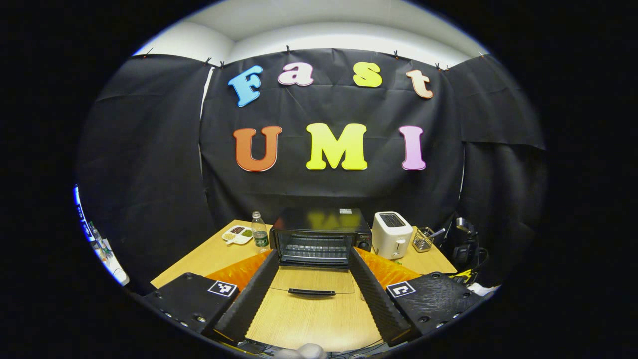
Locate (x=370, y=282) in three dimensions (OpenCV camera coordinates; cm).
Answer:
(3.6, 7.7, 8.4)

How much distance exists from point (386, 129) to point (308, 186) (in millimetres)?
588

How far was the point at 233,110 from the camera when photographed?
817 mm

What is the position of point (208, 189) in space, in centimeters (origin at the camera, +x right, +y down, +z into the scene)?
(-72.4, 4.6, 88.7)

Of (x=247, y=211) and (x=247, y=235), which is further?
(x=247, y=211)

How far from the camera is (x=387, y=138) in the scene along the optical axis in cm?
82.7

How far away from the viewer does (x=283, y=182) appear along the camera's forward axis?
0.891 metres

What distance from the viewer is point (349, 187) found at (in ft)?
2.827

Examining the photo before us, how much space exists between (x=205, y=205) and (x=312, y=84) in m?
1.107

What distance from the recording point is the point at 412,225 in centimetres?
85.5

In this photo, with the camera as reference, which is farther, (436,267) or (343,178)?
(343,178)

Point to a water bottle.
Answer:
(259, 233)

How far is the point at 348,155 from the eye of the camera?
2.819 ft

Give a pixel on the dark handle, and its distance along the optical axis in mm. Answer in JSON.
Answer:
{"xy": [311, 292], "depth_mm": 352}

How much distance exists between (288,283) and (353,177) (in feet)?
2.190

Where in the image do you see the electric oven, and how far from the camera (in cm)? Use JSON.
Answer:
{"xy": [321, 234], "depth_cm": 45.5}

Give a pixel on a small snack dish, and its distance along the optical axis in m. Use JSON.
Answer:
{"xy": [238, 234], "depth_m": 0.674}

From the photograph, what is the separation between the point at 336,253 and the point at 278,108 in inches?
35.08

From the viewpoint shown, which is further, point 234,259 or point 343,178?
point 343,178

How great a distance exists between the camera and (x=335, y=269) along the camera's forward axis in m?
0.487

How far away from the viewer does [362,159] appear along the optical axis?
0.857 metres
